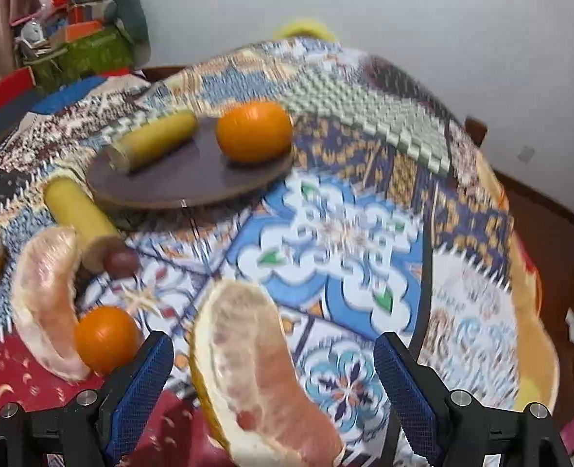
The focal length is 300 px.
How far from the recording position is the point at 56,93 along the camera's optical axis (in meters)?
0.738

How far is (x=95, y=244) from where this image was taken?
16.9 centimetres

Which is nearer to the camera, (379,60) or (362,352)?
(362,352)

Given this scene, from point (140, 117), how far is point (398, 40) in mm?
1245

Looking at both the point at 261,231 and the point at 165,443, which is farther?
the point at 261,231

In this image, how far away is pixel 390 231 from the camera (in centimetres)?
22.3

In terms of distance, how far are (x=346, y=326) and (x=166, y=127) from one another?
0.808ft

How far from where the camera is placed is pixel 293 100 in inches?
15.78

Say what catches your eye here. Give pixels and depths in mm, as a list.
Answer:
- dark round plate (183, 176): 249 mm
- peeled pomelo wedge (266, 388): 121 mm
- small orange (106, 339): 121 mm

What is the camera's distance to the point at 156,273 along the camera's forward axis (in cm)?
18.2

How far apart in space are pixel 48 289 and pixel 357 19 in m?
1.438

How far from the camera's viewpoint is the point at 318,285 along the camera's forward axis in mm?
178

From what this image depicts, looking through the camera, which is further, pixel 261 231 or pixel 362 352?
pixel 261 231

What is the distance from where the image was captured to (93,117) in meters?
0.319

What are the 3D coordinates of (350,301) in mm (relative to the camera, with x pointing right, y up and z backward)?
(38, -40, -174)

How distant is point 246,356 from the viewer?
129 millimetres

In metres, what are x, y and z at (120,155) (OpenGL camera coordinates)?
(-0.144, 0.071, -0.230)

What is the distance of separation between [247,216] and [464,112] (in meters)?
1.484
